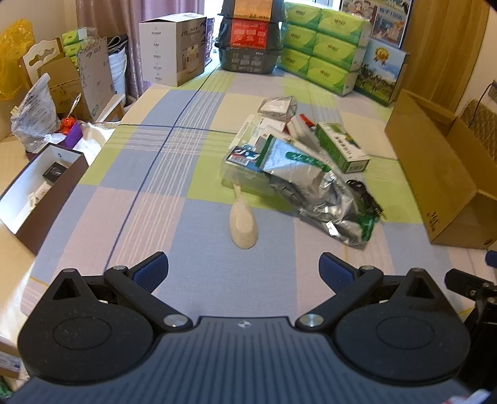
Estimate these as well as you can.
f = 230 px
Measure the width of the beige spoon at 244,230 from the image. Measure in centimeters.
about 3 centimeters

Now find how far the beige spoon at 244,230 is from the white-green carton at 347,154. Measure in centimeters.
about 23 centimeters

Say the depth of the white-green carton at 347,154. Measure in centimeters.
about 37 centimeters

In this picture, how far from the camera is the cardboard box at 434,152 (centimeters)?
about 30 centimeters

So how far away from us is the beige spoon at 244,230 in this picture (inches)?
about 11 inches

